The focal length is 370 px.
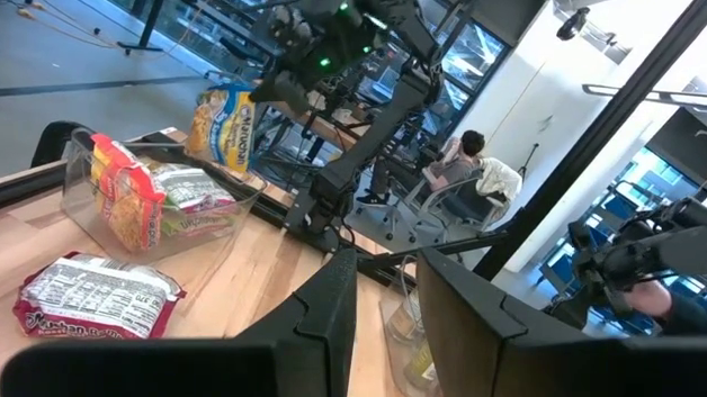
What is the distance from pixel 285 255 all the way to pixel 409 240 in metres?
2.765

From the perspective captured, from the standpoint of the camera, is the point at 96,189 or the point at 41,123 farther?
the point at 41,123

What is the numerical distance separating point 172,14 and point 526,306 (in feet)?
15.484

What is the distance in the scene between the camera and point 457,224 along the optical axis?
3.545 m

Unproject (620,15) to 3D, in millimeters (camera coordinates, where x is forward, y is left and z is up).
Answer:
(3673, -2738, 1879)

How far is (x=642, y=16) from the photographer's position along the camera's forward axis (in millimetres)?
3596

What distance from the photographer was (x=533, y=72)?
417.0cm

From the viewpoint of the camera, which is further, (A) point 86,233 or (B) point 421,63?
(B) point 421,63

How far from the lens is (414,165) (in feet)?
8.202

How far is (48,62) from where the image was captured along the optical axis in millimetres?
2573

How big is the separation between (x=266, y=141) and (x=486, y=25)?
9.786 feet

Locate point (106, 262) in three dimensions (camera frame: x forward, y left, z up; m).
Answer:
(0.385, 0.262, -0.068)

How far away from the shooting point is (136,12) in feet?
13.457

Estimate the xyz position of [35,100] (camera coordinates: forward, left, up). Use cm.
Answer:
(212.0, 184.4, 56.8)

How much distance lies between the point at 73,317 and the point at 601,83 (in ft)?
16.355

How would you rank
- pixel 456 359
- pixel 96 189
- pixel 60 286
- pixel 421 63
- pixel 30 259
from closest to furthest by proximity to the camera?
pixel 456 359 < pixel 60 286 < pixel 30 259 < pixel 96 189 < pixel 421 63

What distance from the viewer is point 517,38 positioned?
162.46 inches

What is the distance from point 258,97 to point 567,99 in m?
4.586

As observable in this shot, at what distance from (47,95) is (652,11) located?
5.148 m

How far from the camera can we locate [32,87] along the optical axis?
220.0 centimetres

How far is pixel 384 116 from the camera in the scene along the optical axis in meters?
0.725

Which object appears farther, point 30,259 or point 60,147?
point 60,147

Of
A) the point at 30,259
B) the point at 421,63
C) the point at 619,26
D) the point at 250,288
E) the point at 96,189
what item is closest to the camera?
the point at 30,259
